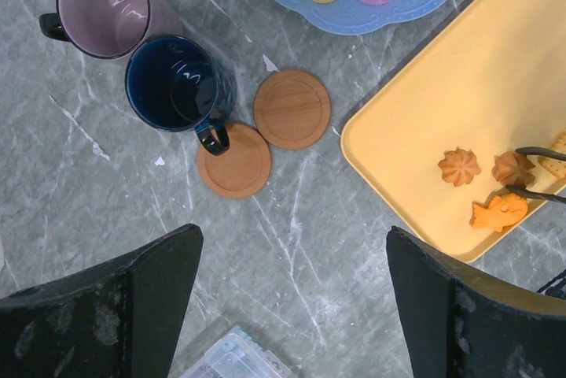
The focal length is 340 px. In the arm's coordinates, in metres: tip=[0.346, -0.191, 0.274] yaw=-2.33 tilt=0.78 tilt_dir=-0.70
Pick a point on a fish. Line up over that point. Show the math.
Fish: at (506, 210)
Where the gripper would land: (314, 181)
Error right in the image ≈ 0.218 m
Error up in the image ≈ -0.030 m
Image right, in the arm's axes = (cos(yaw), sin(yaw)) = (cos(-2.33), sin(-2.33)) = (-0.688, -0.725)
Image up, in the arm's axes = (-sin(yaw), cos(yaw)) = (0.725, -0.688)
Move = error right × image right + error up × image up = 0.218 × (-0.688, -0.725) + (-0.030) × (0.725, -0.688) = (-0.172, -0.137) m
New position = tip + move = (0.346, -0.191) + (-0.172, -0.137) = (0.174, -0.328) m
Length of the move = √((-0.172)² + (-0.137)²) = 0.220 m
Lined up to begin with (within 0.02 m)? 0.220 ≥ 0.02, so no
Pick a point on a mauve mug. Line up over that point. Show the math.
Mauve mug: at (106, 27)
Where the gripper would land: (314, 181)
Error right in the image ≈ -0.225 m
Error up in the image ≈ 0.167 m
Image right, in the arm's axes = (cos(yaw), sin(yaw)) = (cos(-2.33), sin(-2.33)) = (-0.688, -0.725)
Image up, in the arm's axes = (-sin(yaw), cos(yaw)) = (0.725, -0.688)
Move = error right × image right + error up × image up = -0.225 × (-0.688, -0.725) + 0.167 × (0.725, -0.688) = (0.276, 0.048) m
New position = tip + move = (0.346, -0.191) + (0.276, 0.048) = (0.622, -0.143) m
Length of the move = √(0.276² + 0.048²) = 0.280 m
Lined up to begin with (within 0.02 m)? 0.280 ≥ 0.02, so no
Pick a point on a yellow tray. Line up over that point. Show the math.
Yellow tray: at (525, 75)
Where the gripper would land: (314, 181)
Error right in the image ≈ 0.232 m
Error up in the image ≈ 0.121 m
Image right, in the arm's axes = (cos(yaw), sin(yaw)) = (cos(-2.33), sin(-2.33)) = (-0.688, -0.725)
Image up, in the arm's axes = (-sin(yaw), cos(yaw)) = (0.725, -0.688)
Move = error right × image right + error up × image up = 0.232 × (-0.688, -0.725) + 0.121 × (0.725, -0.688) = (-0.072, -0.251) m
New position = tip + move = (0.346, -0.191) + (-0.072, -0.251) = (0.274, -0.442) m
Length of the move = √((-0.072)² + (-0.251)²) = 0.261 m
Lined up to begin with (within 0.02 m)? 0.261 ≥ 0.02, so no
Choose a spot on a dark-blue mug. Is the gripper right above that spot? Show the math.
Dark-blue mug: at (180, 84)
Where the gripper would land: (314, 181)
Error right in the image ≈ -0.157 m
Error up in the image ≈ 0.112 m
Image right, in the arm's axes = (cos(yaw), sin(yaw)) = (cos(-2.33), sin(-2.33)) = (-0.688, -0.725)
Image up, in the arm's axes = (-sin(yaw), cos(yaw)) = (0.725, -0.688)
Move = error right × image right + error up × image up = -0.157 × (-0.688, -0.725) + 0.112 × (0.725, -0.688) = (0.189, 0.037) m
New position = tip + move = (0.346, -0.191) + (0.189, 0.037) = (0.535, -0.154) m
Length of the move = √(0.189² + 0.037²) = 0.193 m
Lined up (within 0.02 m)? 0.193 ≥ 0.02, so no
